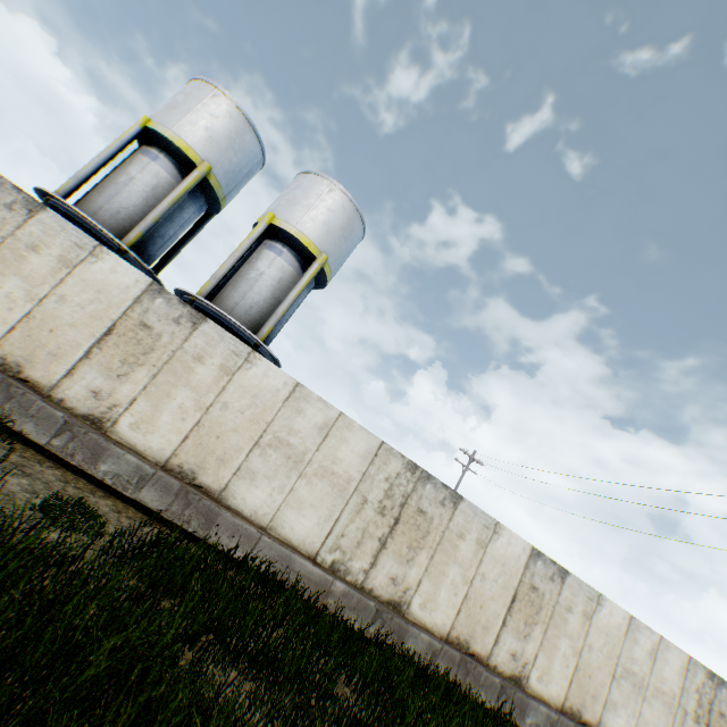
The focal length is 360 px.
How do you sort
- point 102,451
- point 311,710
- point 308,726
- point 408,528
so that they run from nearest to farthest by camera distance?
point 308,726
point 311,710
point 102,451
point 408,528

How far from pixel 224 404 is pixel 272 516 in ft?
8.34

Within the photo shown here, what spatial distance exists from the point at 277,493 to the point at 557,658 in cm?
820

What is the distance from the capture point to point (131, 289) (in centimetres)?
748

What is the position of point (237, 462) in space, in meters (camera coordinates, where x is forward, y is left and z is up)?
(7.58, 2.62, -2.07)

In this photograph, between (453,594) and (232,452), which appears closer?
(232,452)

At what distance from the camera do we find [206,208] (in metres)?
16.2

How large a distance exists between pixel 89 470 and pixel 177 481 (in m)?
1.53

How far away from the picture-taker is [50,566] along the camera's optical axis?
3639mm

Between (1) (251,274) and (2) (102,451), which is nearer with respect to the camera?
(2) (102,451)

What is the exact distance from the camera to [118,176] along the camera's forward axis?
44.8 feet

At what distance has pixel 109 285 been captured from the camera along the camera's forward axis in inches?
290

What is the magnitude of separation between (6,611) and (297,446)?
5.28m

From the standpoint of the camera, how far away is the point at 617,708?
9.37 metres

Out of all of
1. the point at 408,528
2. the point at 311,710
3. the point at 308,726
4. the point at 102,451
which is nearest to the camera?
the point at 308,726

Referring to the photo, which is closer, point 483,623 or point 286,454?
point 286,454

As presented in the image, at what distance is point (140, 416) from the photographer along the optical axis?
7.18 metres

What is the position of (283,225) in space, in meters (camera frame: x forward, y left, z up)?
(14.76, 3.25, 5.60)

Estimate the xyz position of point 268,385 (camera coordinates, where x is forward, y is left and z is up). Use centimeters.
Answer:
(800, 209, -49)

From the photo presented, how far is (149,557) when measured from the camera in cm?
523

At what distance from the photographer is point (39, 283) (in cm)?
702

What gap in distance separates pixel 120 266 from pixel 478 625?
37.1ft

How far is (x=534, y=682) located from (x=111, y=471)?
10.7 meters
